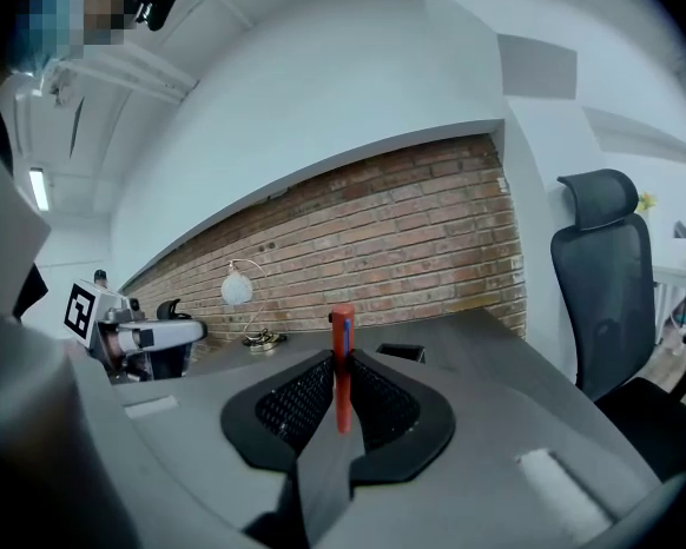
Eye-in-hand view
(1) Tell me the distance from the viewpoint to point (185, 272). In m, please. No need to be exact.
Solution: 1.13m
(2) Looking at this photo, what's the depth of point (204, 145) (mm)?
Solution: 743mm
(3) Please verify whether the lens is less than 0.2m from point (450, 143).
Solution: no
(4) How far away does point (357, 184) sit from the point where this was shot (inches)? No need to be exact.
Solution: 27in
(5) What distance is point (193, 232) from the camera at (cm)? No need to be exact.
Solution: 91cm
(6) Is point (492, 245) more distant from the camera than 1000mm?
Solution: no
